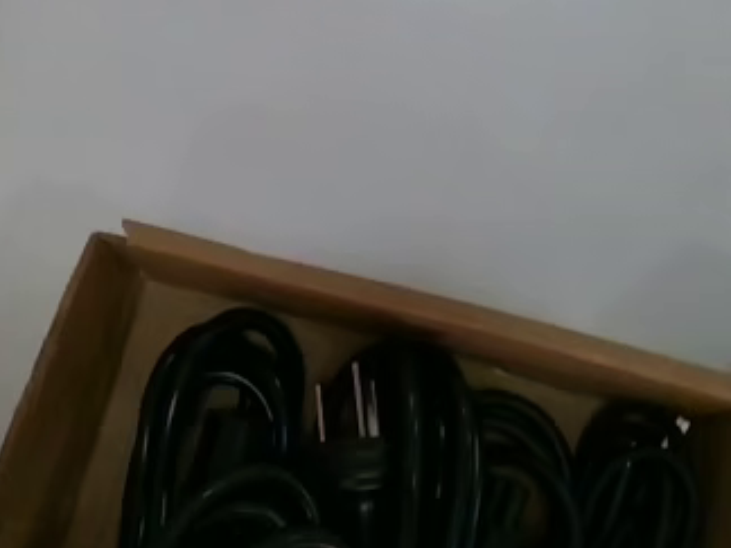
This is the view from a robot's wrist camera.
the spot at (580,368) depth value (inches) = 10.0
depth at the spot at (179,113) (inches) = 11.4
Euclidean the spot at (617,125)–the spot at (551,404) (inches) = 3.9
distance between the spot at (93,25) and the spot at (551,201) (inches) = 6.5
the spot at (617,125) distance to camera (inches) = 12.1
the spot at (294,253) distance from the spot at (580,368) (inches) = 3.7
